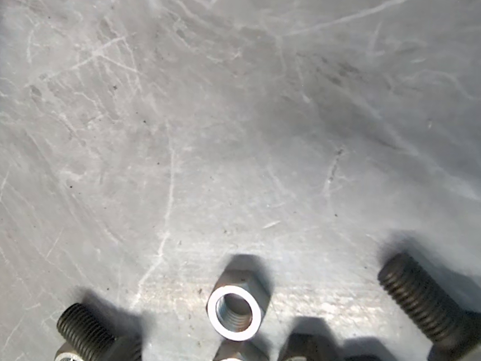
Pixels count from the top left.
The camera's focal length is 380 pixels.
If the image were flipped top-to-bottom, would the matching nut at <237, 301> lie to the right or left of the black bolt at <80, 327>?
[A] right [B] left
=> A
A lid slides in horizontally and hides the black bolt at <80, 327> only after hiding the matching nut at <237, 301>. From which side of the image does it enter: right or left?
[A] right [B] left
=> A
